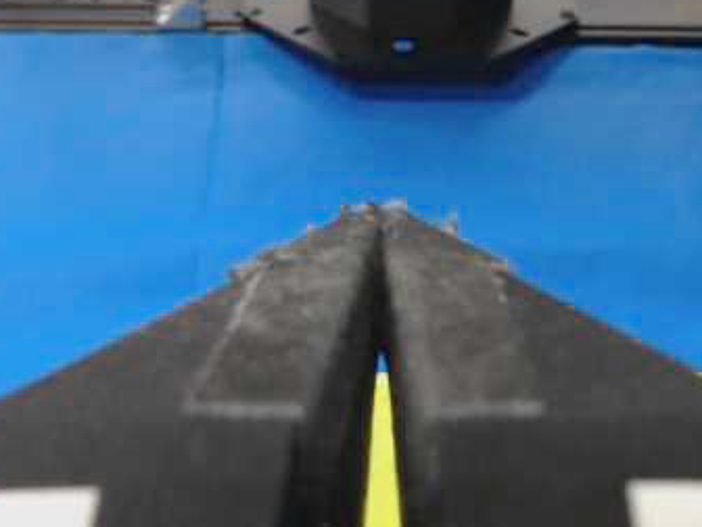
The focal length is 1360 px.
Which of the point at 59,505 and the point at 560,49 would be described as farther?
the point at 560,49

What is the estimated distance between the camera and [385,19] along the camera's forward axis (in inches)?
31.15

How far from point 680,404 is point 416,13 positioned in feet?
2.333

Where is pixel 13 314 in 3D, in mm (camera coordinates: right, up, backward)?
(-150, -23, -611)

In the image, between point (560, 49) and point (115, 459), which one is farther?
point (560, 49)

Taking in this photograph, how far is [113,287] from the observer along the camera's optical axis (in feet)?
2.058

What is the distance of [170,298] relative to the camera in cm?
11.7

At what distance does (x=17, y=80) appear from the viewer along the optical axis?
792 mm

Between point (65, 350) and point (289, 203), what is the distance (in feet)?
1.917

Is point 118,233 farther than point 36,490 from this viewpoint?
Yes

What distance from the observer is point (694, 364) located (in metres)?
0.099

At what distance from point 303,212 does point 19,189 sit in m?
0.146

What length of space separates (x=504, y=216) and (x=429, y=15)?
6.57 inches

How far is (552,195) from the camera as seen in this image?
693 millimetres

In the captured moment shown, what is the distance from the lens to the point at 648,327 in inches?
4.26

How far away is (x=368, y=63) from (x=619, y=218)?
0.187 m

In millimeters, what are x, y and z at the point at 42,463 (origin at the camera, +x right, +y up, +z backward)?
(-18, -12, -82)

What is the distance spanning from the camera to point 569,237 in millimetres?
660

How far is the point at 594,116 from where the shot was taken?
0.763m

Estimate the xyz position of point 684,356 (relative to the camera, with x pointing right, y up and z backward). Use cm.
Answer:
(2.5, -0.7, -10.1)
